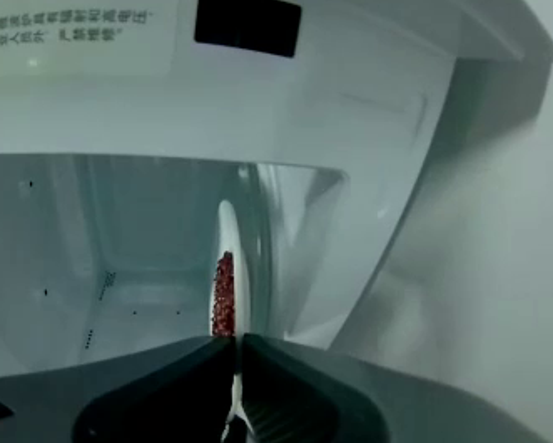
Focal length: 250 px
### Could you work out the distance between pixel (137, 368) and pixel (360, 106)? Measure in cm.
9.8 cm

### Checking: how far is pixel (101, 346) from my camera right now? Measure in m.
0.255 m

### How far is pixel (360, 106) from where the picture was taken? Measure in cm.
6.3 cm

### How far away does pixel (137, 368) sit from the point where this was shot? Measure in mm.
63 mm

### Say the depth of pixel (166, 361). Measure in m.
0.070 m

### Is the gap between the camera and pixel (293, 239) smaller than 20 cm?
yes

